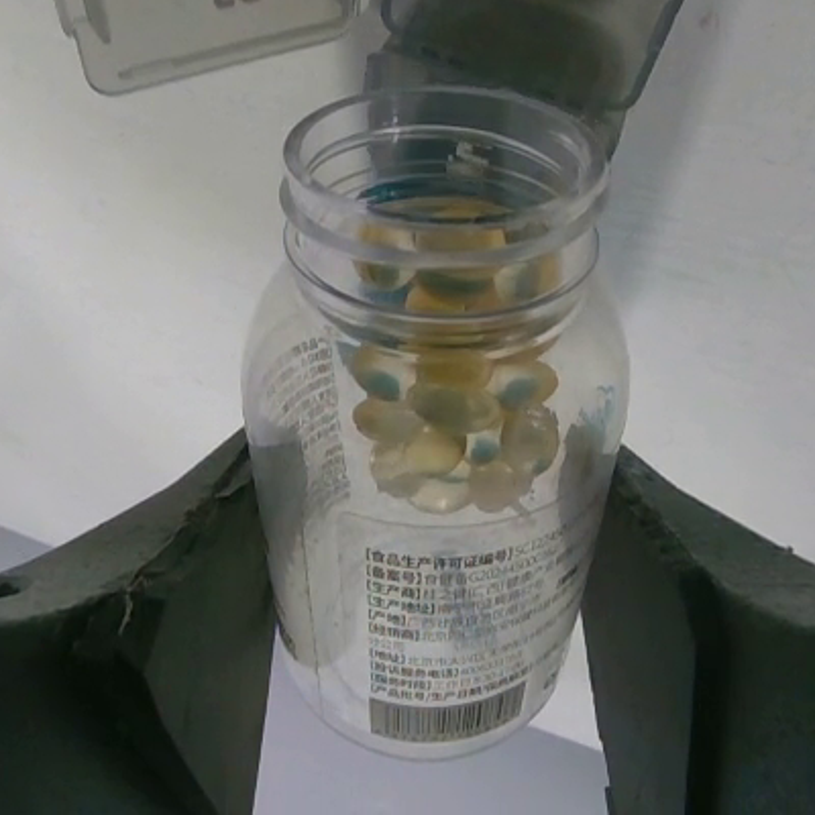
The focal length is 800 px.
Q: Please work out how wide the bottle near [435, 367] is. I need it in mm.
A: 49
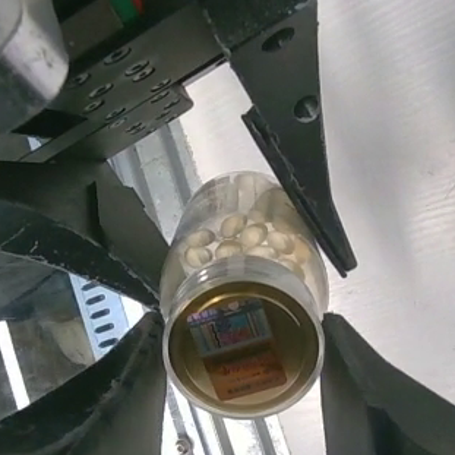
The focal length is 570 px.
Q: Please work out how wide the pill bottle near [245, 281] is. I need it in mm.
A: 46
